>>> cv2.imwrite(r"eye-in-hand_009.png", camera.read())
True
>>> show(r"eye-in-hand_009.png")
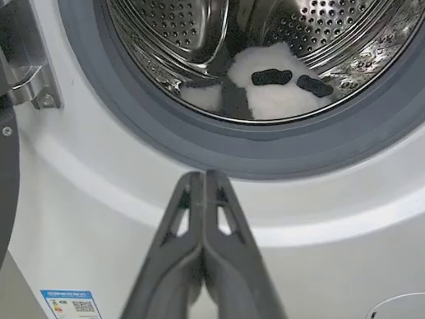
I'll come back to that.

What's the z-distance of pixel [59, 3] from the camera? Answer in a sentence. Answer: The distance from the camera to pixel [59, 3] comes out to 31.1 centimeters.
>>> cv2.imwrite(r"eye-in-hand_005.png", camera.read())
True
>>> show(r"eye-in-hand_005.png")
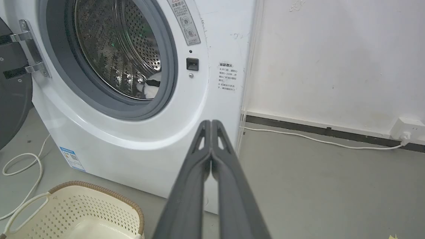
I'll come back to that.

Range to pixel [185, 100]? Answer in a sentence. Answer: In camera coordinates, pixel [185, 100] has a depth of 37.5 centimeters.
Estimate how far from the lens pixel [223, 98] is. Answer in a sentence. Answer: In camera coordinates, pixel [223, 98] has a depth of 32.4 centimeters.
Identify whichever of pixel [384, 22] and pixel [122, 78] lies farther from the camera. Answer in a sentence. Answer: Seen from the camera, of pixel [384, 22] and pixel [122, 78] the further one is pixel [384, 22].
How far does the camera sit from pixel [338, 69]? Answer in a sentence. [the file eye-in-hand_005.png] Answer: From where the picture was taken, pixel [338, 69] is about 71.7 centimeters away.
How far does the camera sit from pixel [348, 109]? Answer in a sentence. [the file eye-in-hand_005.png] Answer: Looking through the camera, pixel [348, 109] is about 78.9 centimeters away.
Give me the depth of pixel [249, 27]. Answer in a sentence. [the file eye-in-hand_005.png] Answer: Pixel [249, 27] has a depth from the camera of 25.1 centimeters.
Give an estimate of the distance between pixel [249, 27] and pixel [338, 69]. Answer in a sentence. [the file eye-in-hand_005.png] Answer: The actual distance between pixel [249, 27] and pixel [338, 69] is close to 64.5 centimeters.
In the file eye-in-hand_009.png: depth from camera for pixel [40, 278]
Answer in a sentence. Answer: The picture puts pixel [40, 278] at a depth of 50.5 centimeters.
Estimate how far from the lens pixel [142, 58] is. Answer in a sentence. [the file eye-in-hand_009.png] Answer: From the lens, pixel [142, 58] is about 40.9 centimeters away.
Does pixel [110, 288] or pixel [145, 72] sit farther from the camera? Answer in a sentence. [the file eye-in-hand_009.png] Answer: Given pixel [110, 288] and pixel [145, 72], the farther one from the lens is pixel [110, 288].
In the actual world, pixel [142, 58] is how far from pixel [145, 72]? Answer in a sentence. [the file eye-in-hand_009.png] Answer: The actual distance between pixel [142, 58] and pixel [145, 72] is close to 1.4 centimeters.
